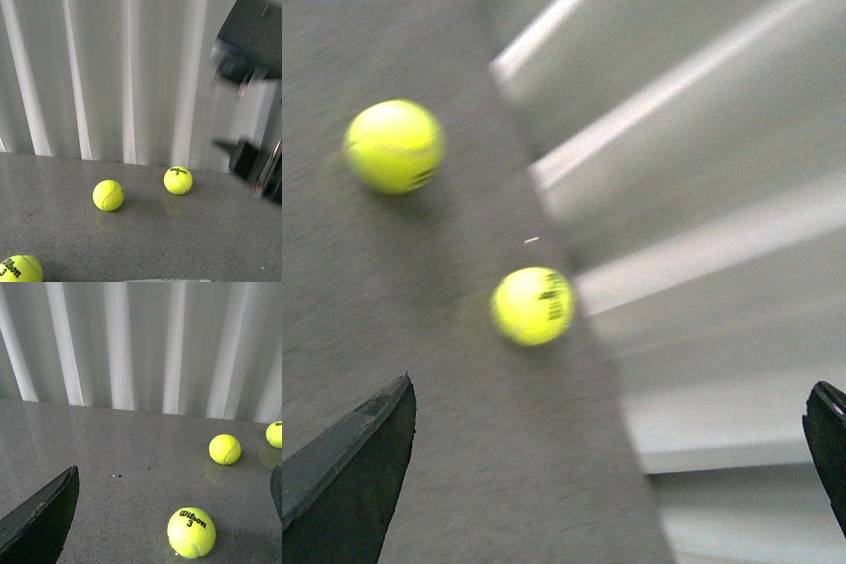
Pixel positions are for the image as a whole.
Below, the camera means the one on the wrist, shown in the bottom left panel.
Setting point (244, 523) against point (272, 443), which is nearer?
point (244, 523)

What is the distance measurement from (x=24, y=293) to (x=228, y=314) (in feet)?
1.702

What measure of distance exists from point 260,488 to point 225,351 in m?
0.342

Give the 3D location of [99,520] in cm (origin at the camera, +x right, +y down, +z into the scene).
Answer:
(-7.0, 16.6, 39.8)

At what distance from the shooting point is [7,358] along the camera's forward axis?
2.437ft

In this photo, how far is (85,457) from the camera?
54.2cm

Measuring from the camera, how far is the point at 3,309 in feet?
2.076

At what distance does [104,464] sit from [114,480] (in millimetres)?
56

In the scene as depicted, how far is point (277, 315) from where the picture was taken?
1.751ft

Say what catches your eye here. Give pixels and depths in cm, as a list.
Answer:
- yellow Wilson ball (192, 533): 31.2 cm
- grey table (111, 459): 53.7 cm

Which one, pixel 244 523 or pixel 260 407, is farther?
pixel 260 407

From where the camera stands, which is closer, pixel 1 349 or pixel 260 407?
pixel 260 407

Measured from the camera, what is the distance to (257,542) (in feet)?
1.176

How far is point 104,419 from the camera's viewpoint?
692mm

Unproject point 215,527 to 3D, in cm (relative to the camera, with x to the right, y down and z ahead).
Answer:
(12.5, 17.5, 38.3)

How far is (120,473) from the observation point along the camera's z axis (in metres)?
0.497

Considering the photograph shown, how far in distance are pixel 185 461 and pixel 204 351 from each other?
29.3 centimetres

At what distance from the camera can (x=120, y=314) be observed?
23.13 inches
